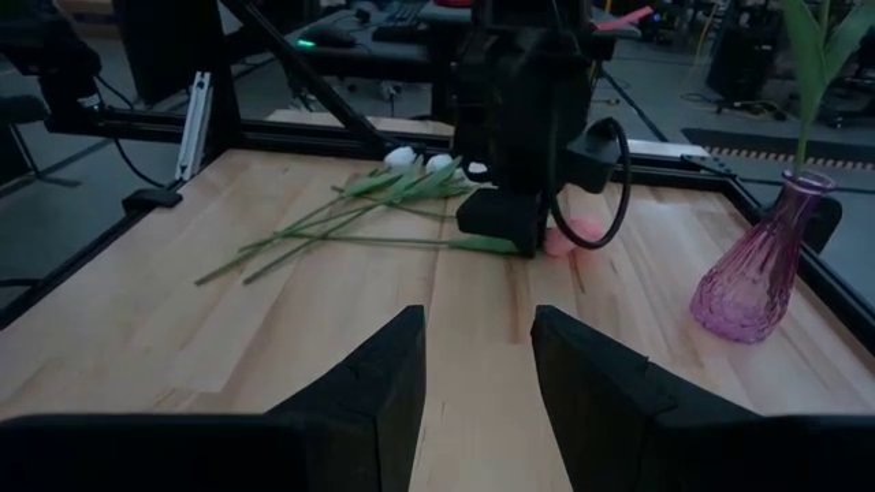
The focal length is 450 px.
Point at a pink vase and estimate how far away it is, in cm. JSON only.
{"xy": [740, 302], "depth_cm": 37.3}
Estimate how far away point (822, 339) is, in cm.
39.2
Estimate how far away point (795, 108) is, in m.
3.579
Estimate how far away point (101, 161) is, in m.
2.267
